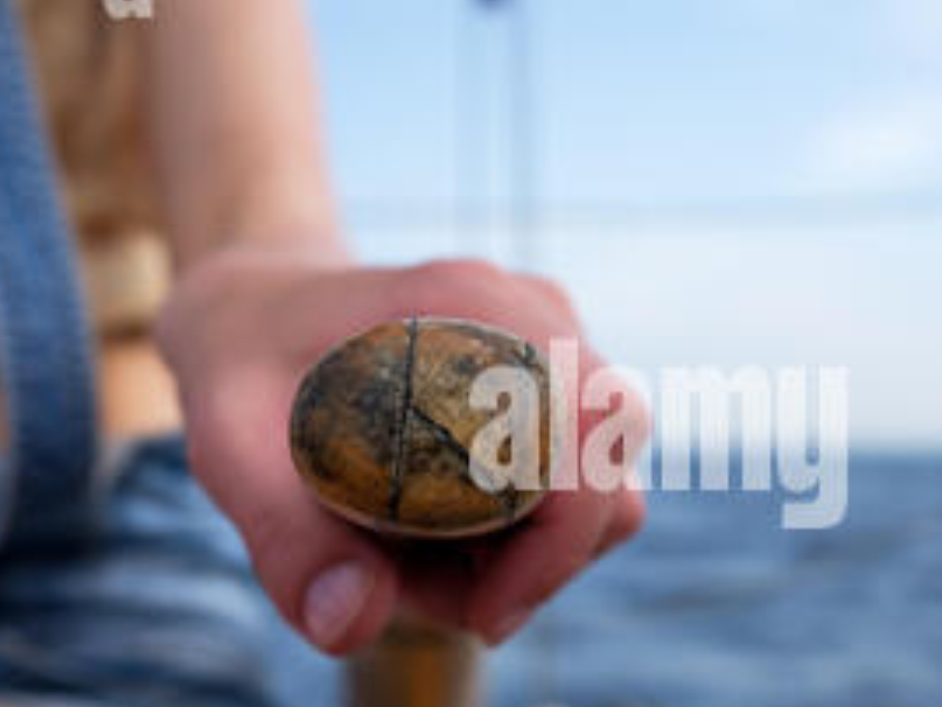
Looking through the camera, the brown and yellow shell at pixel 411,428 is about 36 cm away.
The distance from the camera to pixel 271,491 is 38 cm.
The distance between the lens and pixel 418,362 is 36 cm.
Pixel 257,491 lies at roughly 38 cm from the camera.
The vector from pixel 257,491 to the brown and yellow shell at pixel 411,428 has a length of 4 cm.
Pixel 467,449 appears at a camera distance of 36 cm.
